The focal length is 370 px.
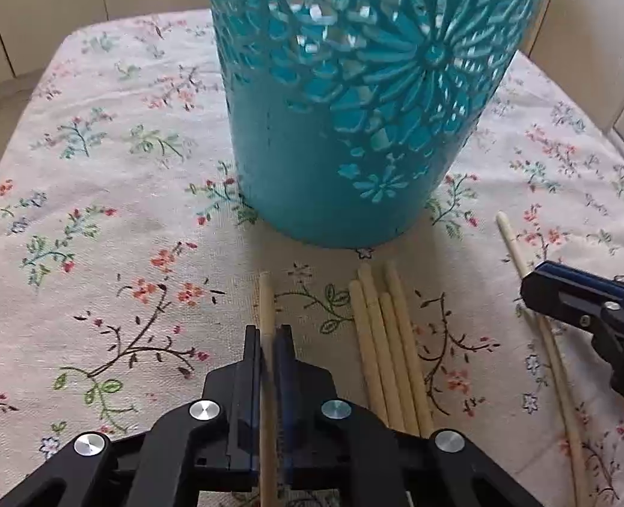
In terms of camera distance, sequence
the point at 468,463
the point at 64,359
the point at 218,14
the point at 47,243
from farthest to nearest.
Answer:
the point at 47,243
the point at 64,359
the point at 218,14
the point at 468,463

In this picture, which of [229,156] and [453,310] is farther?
[229,156]

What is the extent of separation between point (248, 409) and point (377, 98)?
8.5cm

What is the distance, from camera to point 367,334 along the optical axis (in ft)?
0.457

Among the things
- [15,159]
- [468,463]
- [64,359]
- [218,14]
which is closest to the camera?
[468,463]

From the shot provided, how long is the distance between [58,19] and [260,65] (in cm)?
110.9

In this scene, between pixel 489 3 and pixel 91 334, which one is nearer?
pixel 489 3

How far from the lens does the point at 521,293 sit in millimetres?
157

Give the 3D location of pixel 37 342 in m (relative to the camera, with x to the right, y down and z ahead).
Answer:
(-0.109, 0.038, 0.116)

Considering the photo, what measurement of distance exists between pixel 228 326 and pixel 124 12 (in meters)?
1.070

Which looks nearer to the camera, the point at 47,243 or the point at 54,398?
the point at 54,398

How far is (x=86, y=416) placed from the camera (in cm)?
10.6

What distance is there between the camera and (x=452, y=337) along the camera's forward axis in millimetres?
147

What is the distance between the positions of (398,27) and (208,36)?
24.9cm

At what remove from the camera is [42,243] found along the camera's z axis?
14.1cm

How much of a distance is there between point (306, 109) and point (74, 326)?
0.120 metres

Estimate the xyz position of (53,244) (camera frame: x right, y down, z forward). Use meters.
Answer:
(-0.119, -0.004, 0.142)

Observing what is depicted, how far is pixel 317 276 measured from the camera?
0.156 m

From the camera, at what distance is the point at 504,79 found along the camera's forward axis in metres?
0.289

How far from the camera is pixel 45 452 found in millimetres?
94

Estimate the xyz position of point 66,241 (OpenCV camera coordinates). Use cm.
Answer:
(-11.3, -0.5, 14.4)

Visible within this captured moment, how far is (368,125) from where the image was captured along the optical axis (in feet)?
0.336

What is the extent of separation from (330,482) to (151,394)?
0.262 feet
